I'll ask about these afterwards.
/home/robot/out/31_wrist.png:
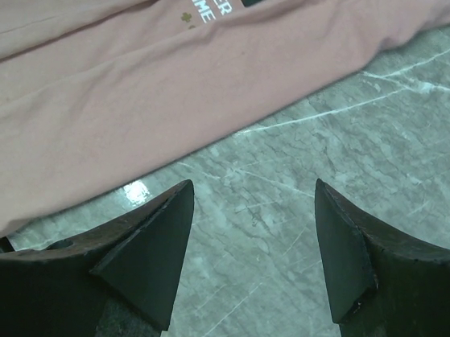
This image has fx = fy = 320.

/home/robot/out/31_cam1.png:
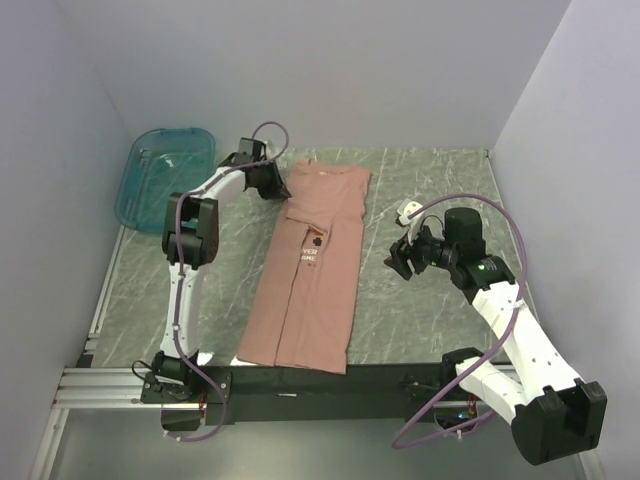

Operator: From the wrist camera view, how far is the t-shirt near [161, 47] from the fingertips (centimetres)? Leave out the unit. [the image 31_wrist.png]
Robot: 24.4
